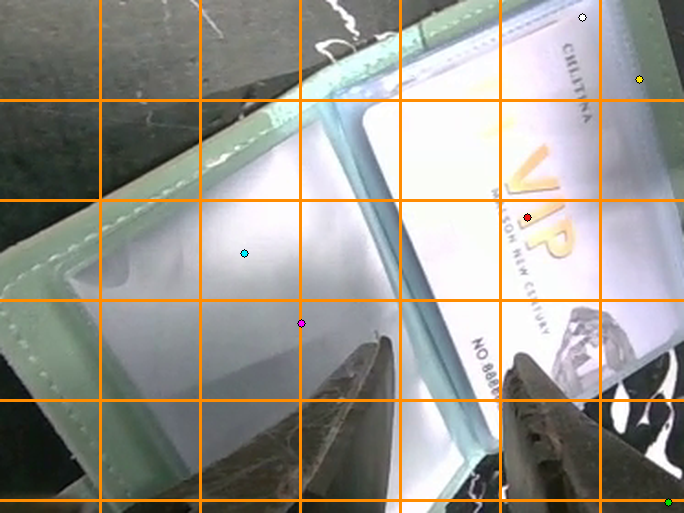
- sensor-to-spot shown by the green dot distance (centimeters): 7
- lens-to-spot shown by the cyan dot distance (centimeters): 17
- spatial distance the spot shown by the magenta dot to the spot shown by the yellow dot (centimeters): 10
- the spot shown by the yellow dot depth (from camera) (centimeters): 18
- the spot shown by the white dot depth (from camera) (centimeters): 17
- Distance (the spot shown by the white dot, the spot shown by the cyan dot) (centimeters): 9
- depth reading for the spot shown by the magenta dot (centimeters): 18
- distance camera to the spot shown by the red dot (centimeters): 18
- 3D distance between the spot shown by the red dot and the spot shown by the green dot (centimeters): 11
